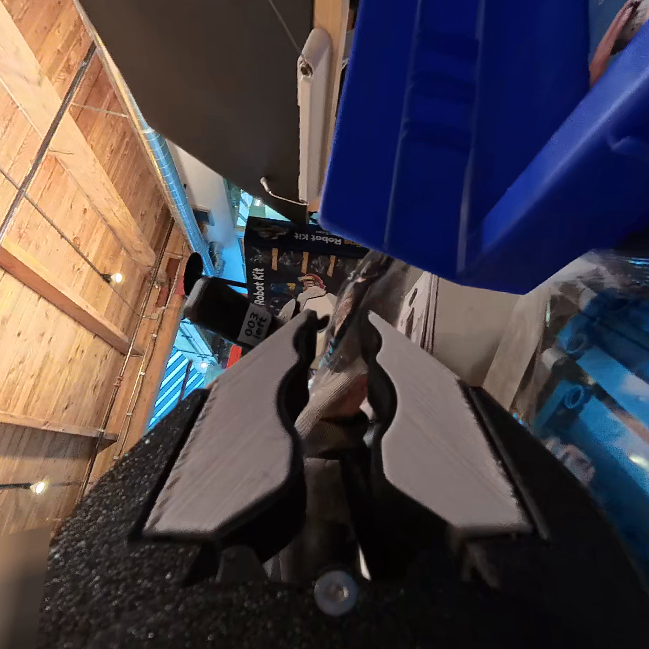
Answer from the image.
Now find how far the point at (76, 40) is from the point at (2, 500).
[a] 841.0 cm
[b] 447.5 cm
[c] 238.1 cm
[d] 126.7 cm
[b]

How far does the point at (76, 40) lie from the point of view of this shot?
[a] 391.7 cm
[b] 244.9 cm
[a]

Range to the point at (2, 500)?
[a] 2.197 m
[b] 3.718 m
[b]

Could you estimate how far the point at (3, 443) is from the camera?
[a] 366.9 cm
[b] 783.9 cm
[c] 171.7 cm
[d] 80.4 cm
[a]

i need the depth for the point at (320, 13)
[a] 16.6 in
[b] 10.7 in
[b]

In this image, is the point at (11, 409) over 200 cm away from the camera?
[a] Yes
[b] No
[a]

